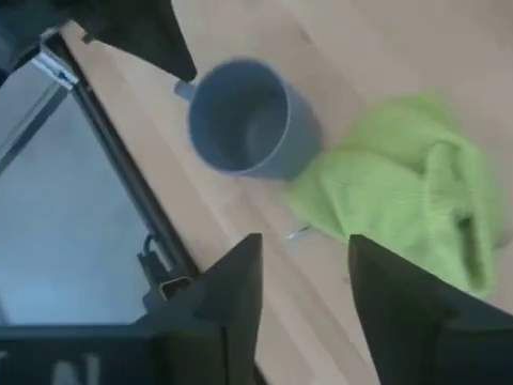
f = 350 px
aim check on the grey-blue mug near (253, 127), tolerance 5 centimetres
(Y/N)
Y
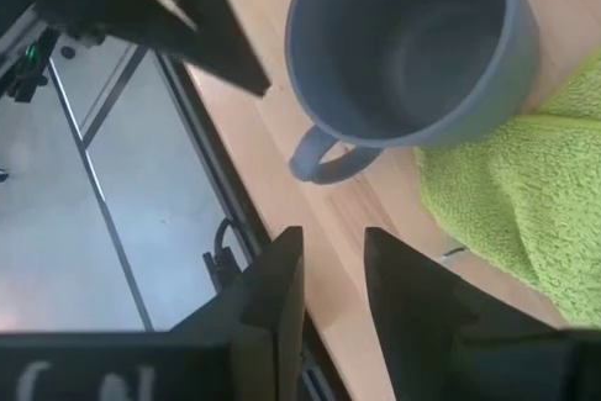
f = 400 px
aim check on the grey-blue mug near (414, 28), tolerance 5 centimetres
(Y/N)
N
